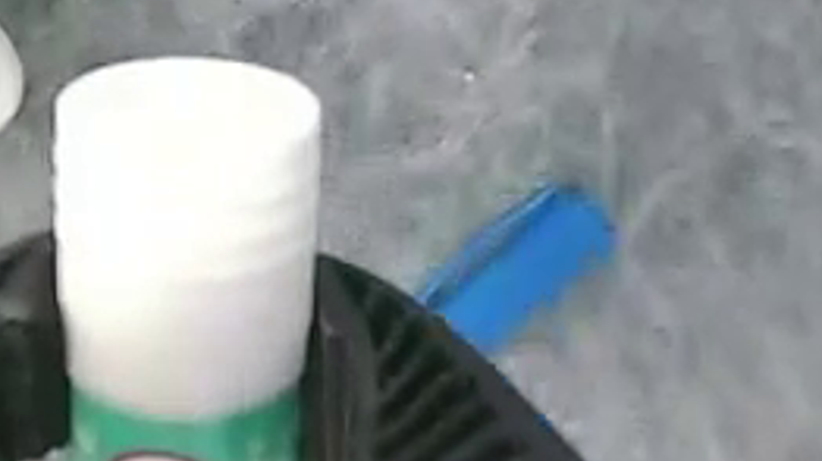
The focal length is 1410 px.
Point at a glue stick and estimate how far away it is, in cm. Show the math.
Position in the image: (186, 205)
Opposite edges: (73, 437), (296, 437)
Span in the image = 296 - 73 = 223 px
Real span ≈ 1.9 cm
Depth = focal length × real span / span in the image = 1410 × 1.9 / 223 = 12.0 cm
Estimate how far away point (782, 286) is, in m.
0.240
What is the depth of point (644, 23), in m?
0.234
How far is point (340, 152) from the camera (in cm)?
23.7
